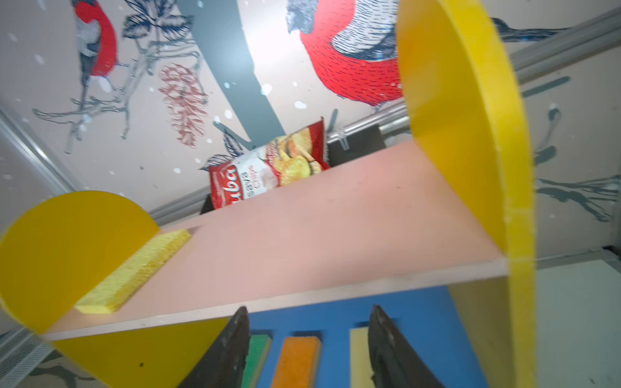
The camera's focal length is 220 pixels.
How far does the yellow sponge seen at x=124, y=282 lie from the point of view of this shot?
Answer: Around 26.0 cm
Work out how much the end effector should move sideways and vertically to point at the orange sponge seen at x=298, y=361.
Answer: Left 1.6 cm; down 31.6 cm
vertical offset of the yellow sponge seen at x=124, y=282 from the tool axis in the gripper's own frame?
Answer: Down 12.1 cm
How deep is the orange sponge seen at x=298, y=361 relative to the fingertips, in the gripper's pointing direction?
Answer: Around 14.4 cm
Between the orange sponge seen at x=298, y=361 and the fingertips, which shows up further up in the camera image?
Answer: The fingertips
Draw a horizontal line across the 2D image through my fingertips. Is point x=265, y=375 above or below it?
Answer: Below
